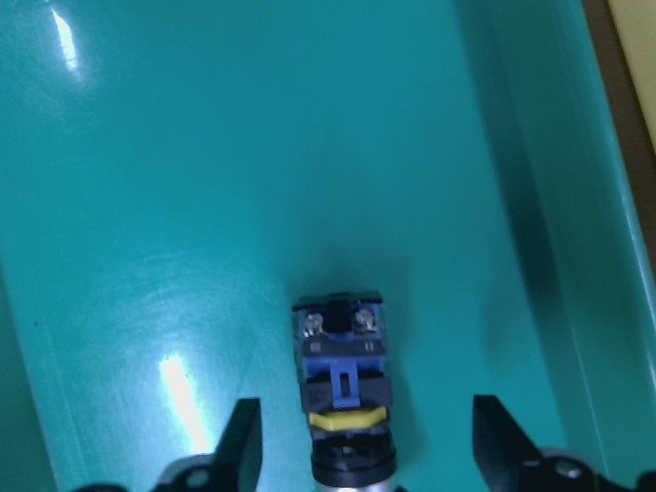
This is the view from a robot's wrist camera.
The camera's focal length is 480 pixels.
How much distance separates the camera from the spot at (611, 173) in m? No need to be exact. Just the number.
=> 0.16
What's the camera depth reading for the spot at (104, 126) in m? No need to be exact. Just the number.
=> 0.20
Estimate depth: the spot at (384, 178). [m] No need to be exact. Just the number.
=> 0.19
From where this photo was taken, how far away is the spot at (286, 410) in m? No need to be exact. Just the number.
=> 0.20
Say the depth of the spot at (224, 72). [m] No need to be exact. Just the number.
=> 0.19
